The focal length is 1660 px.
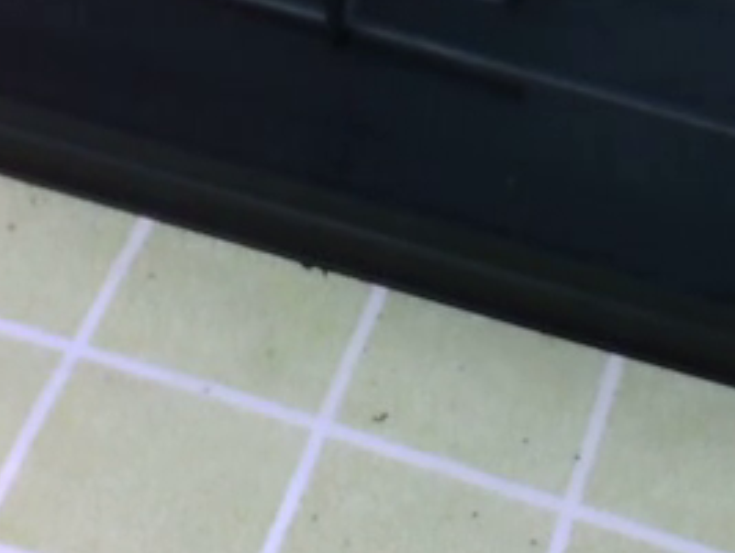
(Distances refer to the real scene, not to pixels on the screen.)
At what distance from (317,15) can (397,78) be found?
20mm

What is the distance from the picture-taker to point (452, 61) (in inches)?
12.72

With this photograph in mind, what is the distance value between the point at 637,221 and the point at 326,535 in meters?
0.081

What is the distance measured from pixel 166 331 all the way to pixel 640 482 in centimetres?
8.8

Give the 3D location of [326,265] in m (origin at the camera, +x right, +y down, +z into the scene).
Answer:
(-0.008, -0.002, 0.309)

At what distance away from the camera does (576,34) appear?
32.7 cm

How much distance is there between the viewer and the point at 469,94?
32.0 cm

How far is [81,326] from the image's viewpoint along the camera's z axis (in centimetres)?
30.2

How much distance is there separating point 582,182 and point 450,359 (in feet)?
0.140

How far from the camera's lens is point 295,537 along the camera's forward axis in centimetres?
28.6

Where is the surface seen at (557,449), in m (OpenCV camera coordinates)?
(0.033, 0.031, 0.295)

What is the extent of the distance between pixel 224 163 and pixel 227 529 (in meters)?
0.066

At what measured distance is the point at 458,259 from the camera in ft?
0.990

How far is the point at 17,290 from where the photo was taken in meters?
0.304

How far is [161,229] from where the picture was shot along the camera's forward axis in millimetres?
311

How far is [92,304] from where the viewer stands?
0.303 m

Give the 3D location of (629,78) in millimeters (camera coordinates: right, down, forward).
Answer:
(51, -39, 323)

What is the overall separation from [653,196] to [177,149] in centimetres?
8.8
